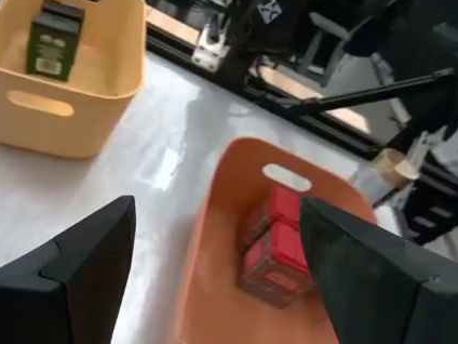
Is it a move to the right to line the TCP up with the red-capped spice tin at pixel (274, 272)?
Yes
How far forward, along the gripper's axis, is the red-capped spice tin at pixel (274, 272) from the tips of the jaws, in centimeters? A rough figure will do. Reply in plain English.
About 20 centimeters.
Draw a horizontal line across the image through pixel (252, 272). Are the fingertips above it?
Yes.
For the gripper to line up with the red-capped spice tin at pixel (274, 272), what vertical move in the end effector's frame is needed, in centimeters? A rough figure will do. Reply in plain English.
18 centimeters down.
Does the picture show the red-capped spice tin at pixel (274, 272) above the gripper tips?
No.
